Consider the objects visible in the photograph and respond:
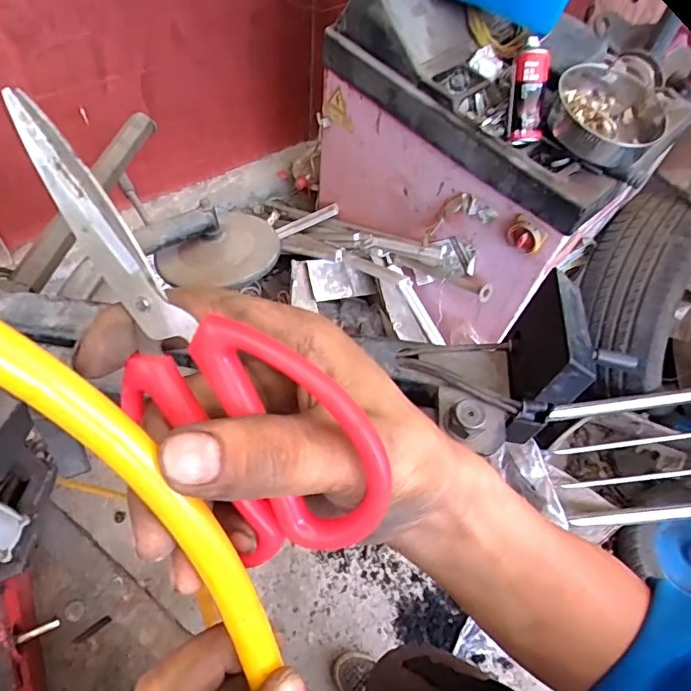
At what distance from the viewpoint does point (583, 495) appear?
1.295 m

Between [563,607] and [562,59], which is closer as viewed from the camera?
[563,607]

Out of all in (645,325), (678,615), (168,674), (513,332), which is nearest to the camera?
(168,674)

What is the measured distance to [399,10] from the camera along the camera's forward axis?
108.4cm

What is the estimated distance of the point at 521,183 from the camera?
3.496ft

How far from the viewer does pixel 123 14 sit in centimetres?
131.4

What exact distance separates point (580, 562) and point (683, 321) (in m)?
1.191

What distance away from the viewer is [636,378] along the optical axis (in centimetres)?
129.0

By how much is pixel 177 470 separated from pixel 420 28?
121.9cm

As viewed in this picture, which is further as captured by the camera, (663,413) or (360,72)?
(663,413)

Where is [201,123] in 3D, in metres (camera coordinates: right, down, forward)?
(-0.469, -0.723, 1.678)

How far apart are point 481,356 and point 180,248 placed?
711 mm

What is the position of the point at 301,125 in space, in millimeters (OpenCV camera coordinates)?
(-161, -818, 1914)

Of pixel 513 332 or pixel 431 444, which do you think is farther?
pixel 513 332

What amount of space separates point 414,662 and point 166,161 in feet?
5.358

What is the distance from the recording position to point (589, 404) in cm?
143.7

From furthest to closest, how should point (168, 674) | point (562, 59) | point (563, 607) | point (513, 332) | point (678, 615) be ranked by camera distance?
point (562, 59) > point (513, 332) > point (678, 615) > point (563, 607) > point (168, 674)

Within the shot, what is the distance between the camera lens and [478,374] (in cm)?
53.0

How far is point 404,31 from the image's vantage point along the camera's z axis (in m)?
1.090

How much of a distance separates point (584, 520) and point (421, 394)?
986 millimetres

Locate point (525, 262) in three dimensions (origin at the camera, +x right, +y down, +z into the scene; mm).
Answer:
(413, -190, 1185)

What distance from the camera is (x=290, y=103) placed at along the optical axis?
1.818 m

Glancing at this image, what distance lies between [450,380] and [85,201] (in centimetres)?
41.5
